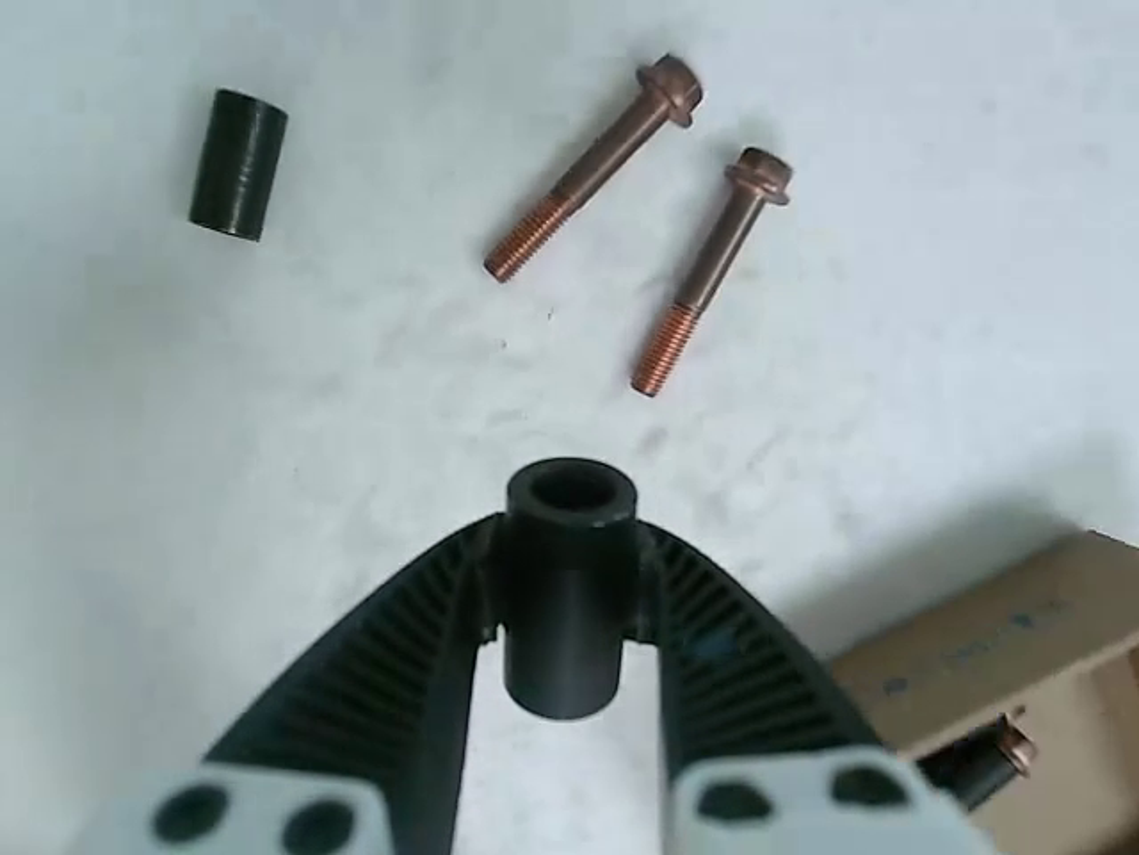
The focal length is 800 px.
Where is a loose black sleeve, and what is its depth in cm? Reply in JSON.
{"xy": [235, 162], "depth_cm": 19.6}
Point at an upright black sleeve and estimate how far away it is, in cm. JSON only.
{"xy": [570, 597], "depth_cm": 11.9}
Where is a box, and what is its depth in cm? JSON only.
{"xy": [997, 677], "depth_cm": 24.0}
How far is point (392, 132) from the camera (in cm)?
21.3
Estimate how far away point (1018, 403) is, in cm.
26.3
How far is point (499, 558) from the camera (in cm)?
12.5
